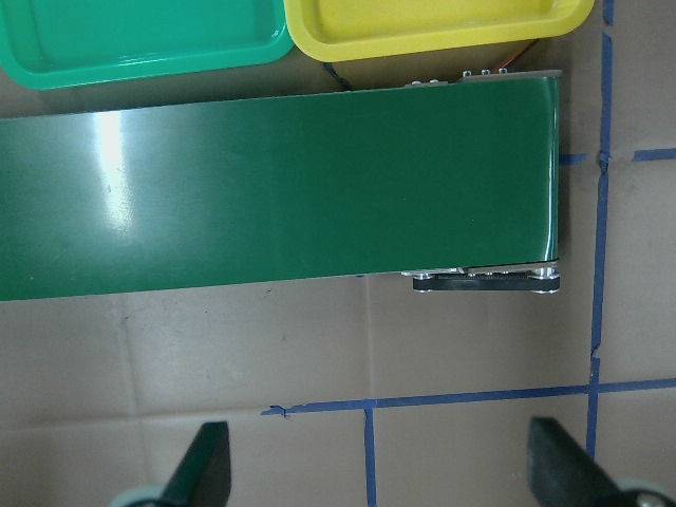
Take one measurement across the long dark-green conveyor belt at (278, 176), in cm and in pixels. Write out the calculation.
Actual span: about 14.7 cm
Endpoints: (277, 97), (280, 279)
Span in the image = sqrt((280 - 277)^2 + (279 - 97)^2) = 182 px
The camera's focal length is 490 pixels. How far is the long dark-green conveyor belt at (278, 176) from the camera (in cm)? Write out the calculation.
Distance from the camera = focal length * actual span / span in the image = 490 * 14.7 / 182 = 39.6 cm
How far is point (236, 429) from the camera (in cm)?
51.7
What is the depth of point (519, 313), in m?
0.494
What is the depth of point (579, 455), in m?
0.120
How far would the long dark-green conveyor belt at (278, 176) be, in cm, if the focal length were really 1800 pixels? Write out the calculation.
Distance from the camera = focal length * actual span / span in the image = 1800 * 14.7 / 182 = 145.4 cm
